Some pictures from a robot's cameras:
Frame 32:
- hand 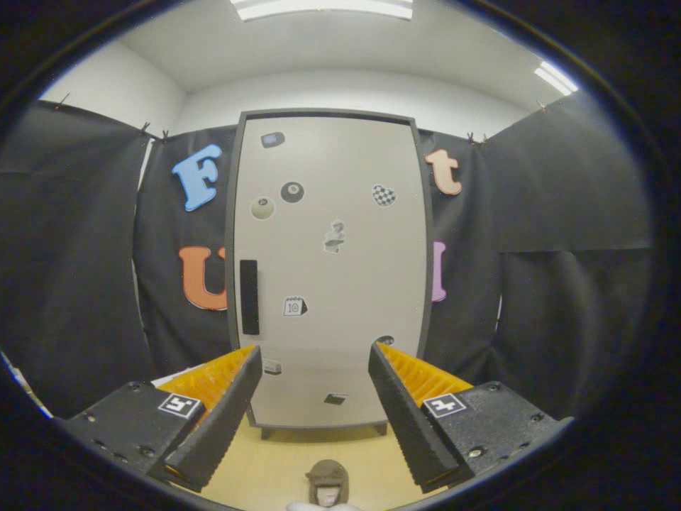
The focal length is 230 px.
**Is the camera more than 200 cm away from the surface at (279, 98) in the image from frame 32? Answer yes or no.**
No.

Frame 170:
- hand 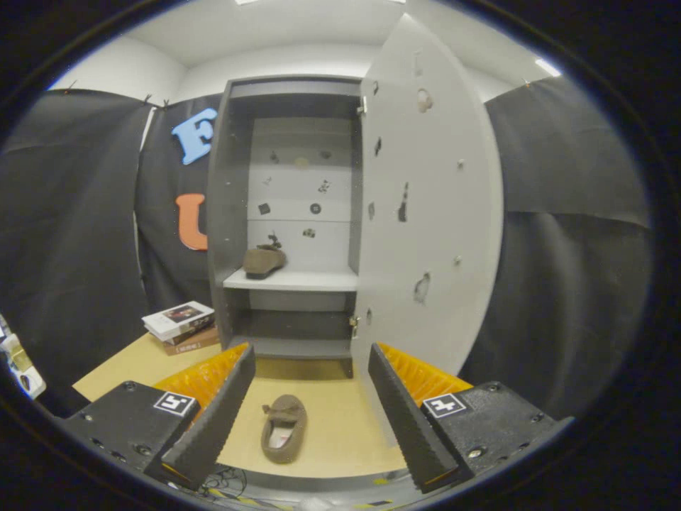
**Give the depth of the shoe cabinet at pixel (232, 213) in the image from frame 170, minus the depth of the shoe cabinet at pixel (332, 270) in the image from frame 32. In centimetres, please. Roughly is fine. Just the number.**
16

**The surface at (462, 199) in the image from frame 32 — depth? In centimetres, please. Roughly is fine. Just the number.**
104

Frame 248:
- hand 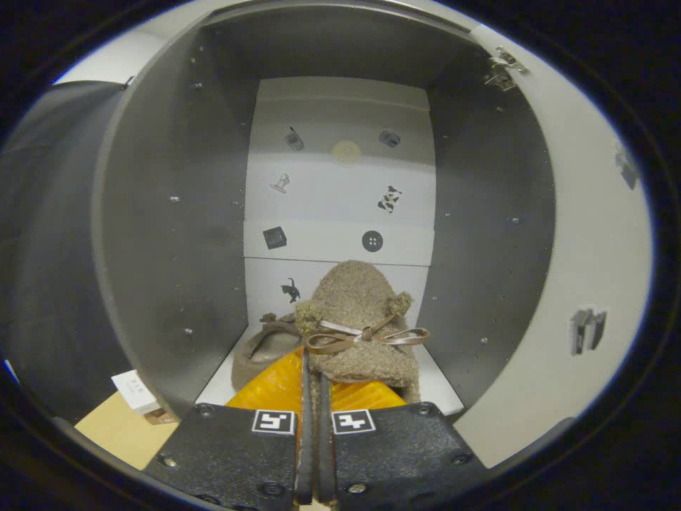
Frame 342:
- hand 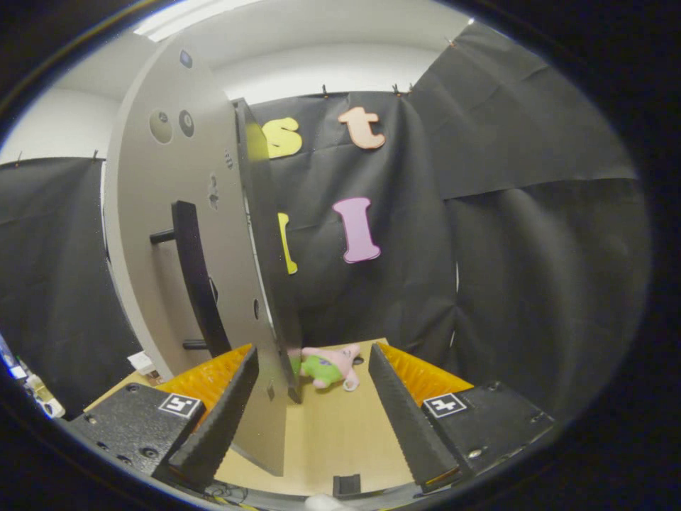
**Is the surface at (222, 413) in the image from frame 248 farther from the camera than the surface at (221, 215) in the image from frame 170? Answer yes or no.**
No.

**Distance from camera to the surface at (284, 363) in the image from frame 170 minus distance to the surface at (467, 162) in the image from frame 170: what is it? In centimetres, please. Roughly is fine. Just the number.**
49

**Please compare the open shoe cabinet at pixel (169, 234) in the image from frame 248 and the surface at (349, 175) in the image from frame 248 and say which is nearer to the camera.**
open shoe cabinet at pixel (169, 234) in the image from frame 248

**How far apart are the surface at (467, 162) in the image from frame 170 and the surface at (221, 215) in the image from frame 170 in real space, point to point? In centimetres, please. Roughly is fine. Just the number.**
54

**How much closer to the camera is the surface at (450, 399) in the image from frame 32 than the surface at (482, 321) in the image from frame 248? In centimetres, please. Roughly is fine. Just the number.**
16

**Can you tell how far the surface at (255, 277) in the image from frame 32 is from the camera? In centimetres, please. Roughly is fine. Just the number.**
39

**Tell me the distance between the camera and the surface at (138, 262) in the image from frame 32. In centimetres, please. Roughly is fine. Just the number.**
76

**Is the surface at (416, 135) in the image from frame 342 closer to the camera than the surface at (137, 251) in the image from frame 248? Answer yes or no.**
No.

